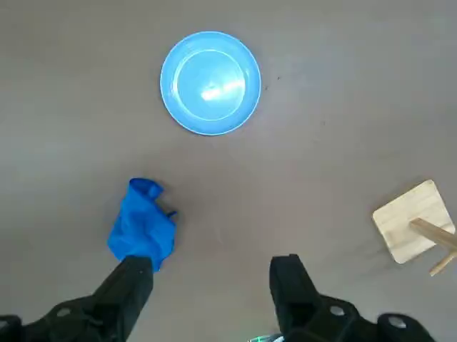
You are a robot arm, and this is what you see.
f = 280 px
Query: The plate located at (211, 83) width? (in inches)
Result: The plate located at (211, 83): about 7.8 inches.
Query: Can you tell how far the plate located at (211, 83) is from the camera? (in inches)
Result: Somewhere near 22.0 inches.
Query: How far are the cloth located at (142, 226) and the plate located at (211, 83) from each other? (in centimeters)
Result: roughly 32.9 centimeters
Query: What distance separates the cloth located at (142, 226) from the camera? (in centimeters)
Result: Roughly 57.5 centimeters from the viewpoint.
